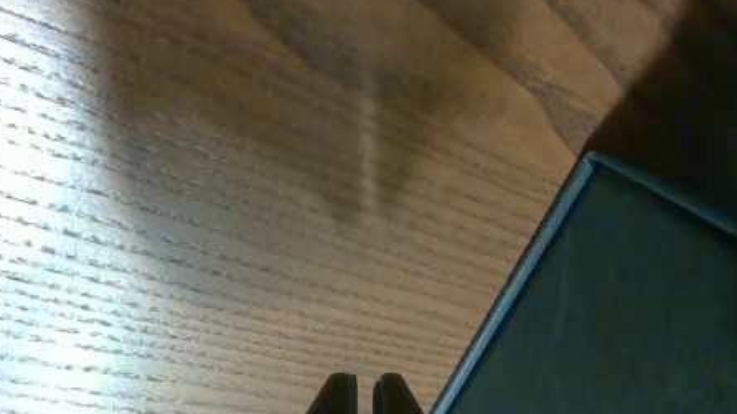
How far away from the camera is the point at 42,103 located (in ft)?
0.277

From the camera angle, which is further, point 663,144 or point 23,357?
point 663,144

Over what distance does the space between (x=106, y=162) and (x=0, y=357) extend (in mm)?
47

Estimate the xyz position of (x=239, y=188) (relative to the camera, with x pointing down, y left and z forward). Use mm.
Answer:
(-4, 25, 103)

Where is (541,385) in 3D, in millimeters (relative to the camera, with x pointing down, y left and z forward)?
(44, -43, 133)

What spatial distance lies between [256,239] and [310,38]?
1.65 inches

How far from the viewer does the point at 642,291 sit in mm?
117

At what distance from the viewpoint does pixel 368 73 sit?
101 millimetres

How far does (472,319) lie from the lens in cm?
14.6

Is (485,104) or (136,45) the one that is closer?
(136,45)

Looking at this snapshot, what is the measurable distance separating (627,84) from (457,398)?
0.094 m

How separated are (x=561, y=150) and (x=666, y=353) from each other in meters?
0.049

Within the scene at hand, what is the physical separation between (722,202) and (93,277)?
0.168 metres

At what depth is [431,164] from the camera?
11.6cm

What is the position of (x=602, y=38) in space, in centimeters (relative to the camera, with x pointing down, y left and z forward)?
(-3.6, -5.0, 11.6)

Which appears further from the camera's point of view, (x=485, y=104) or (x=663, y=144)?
(x=663, y=144)

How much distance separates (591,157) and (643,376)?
51 millimetres

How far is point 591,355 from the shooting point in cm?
12.4

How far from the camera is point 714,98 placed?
0.137m

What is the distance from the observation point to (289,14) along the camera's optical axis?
91 millimetres

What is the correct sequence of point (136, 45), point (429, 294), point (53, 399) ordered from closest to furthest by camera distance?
1. point (136, 45)
2. point (53, 399)
3. point (429, 294)

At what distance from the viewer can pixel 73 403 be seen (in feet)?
0.374

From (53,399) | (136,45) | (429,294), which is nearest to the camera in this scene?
(136,45)
